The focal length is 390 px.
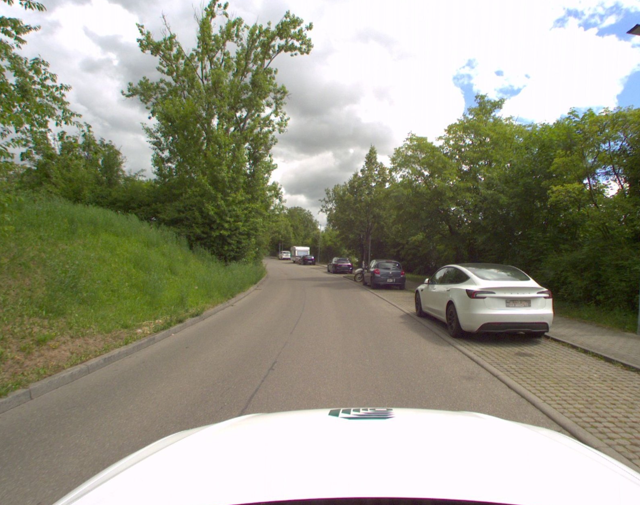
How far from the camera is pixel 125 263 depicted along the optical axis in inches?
477

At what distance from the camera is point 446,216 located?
1928 cm

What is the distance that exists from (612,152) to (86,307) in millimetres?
13725

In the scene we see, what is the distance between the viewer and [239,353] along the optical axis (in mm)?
6713

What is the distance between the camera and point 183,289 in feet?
36.0

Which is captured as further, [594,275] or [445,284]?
[594,275]

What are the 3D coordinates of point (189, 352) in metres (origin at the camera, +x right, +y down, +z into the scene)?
(-2.17, 1.68, 6.83)

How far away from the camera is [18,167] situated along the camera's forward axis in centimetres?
630

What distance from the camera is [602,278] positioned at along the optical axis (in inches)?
370

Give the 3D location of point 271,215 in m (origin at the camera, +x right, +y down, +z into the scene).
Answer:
(-3.73, -2.86, 31.53)

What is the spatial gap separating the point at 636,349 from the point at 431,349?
328cm

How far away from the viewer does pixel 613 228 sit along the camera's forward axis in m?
10.8

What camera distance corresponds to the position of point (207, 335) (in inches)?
331

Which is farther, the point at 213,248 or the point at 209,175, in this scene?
the point at 209,175

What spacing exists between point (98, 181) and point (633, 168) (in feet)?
87.1

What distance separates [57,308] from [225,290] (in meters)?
7.02

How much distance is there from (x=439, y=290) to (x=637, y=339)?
374 centimetres

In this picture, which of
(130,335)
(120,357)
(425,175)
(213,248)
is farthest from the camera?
(425,175)

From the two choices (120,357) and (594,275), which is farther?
(594,275)

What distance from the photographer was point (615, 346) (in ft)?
20.1

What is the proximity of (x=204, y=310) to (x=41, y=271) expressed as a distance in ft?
11.8

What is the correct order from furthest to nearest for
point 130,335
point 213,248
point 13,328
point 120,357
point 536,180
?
point 213,248
point 536,180
point 130,335
point 120,357
point 13,328

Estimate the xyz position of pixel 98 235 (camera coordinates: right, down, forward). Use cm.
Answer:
(-716, -55, 1360)
